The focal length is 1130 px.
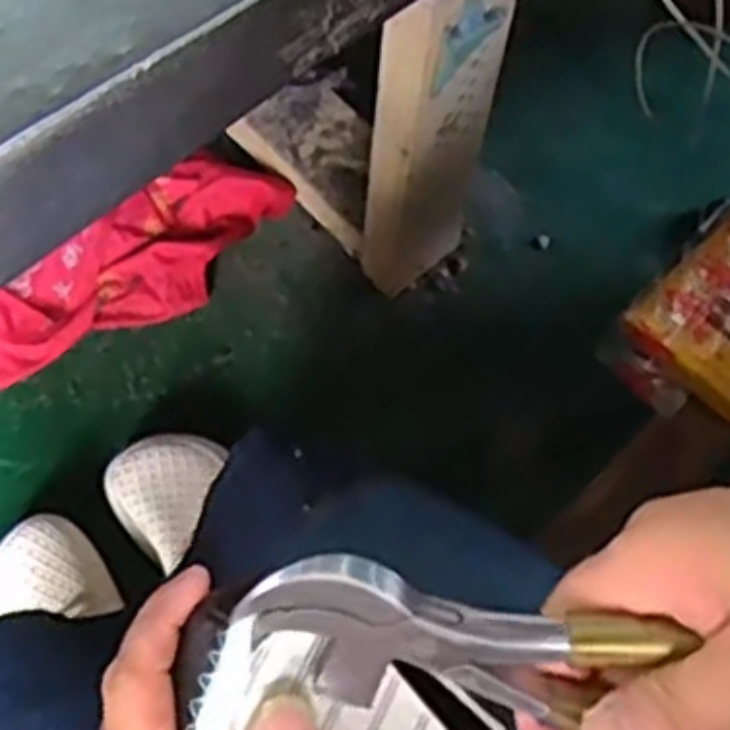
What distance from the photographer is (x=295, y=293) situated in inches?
46.50

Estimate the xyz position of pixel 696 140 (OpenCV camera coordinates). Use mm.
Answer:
(393, -268, 1331)

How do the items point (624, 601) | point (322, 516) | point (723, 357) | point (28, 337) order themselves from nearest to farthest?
1. point (624, 601)
2. point (322, 516)
3. point (723, 357)
4. point (28, 337)

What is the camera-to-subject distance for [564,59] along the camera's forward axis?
1330mm

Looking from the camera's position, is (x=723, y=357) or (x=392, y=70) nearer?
(x=723, y=357)

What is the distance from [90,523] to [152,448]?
9.3 centimetres

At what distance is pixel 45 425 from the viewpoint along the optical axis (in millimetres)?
1099

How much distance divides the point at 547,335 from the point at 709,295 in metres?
0.561

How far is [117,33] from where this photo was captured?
40.1 cm

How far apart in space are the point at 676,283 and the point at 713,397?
7.0cm

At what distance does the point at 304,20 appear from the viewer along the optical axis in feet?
1.426

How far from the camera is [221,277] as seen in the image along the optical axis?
1.179 m

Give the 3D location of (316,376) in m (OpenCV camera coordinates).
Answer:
(-0.050, 0.010, 1.164)

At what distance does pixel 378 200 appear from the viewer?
3.323 ft

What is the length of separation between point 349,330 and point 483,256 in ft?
0.563

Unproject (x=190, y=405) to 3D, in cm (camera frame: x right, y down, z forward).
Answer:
(-17.2, 3.8, 112.2)

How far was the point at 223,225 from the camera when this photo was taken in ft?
3.800

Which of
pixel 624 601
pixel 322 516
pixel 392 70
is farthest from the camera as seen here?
pixel 392 70

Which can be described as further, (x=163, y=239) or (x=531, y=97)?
(x=531, y=97)

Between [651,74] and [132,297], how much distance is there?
0.664 metres

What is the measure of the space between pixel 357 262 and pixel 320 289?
5.7cm

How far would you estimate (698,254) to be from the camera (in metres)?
0.671

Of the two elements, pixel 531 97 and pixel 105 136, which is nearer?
pixel 105 136
